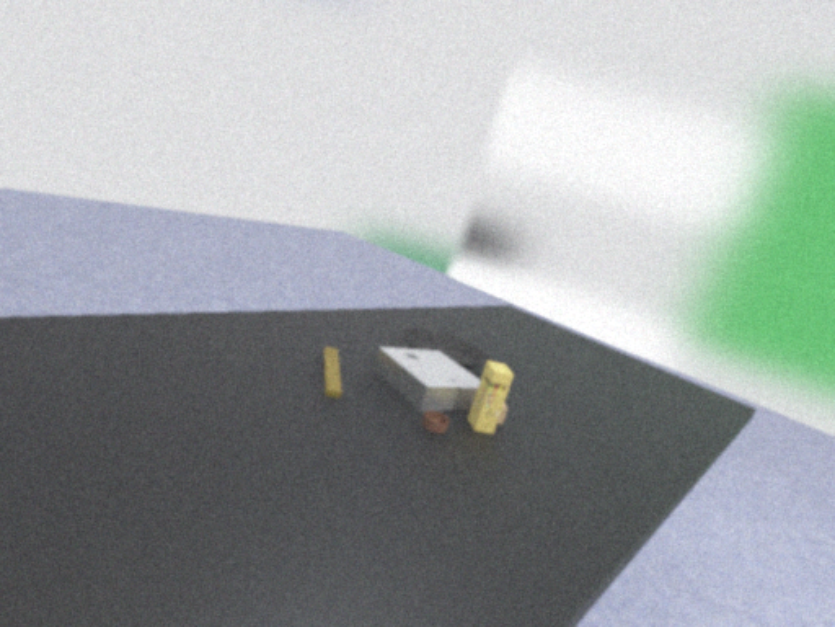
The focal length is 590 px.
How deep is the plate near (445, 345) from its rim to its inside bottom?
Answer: approximately 0.02 m
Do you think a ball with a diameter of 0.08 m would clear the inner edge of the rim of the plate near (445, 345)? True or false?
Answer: true
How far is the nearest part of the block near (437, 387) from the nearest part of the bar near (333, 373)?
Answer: approximately 0.06 m
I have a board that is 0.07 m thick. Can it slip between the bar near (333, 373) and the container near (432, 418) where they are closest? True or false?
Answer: true
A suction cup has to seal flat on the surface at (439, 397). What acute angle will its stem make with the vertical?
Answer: approximately 90 degrees
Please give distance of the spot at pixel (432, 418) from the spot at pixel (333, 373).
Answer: approximately 0.17 m
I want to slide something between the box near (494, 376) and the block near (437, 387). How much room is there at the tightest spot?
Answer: approximately 0.03 m
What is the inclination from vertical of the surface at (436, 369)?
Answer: approximately 90 degrees
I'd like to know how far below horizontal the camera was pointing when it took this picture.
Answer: approximately 13 degrees
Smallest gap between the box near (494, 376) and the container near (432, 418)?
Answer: approximately 0.05 m
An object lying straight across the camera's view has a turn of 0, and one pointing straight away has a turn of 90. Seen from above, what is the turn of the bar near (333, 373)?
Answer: approximately 80 degrees
